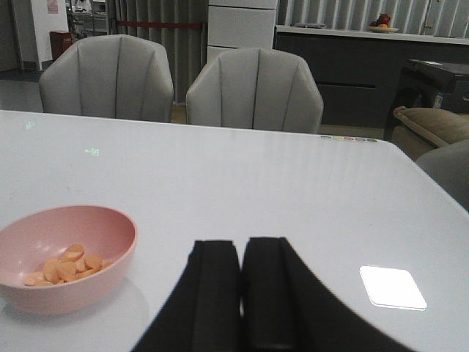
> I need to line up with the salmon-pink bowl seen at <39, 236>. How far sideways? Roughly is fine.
Roughly 8 inches to the left.
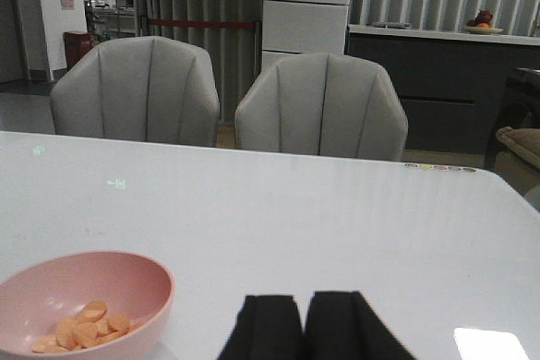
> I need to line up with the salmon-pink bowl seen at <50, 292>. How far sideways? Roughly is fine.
Roughly 8 inches to the left.
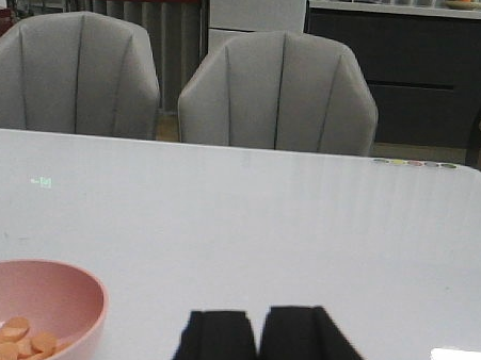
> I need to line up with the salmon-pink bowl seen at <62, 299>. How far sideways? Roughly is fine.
Roughly 6 inches to the left.
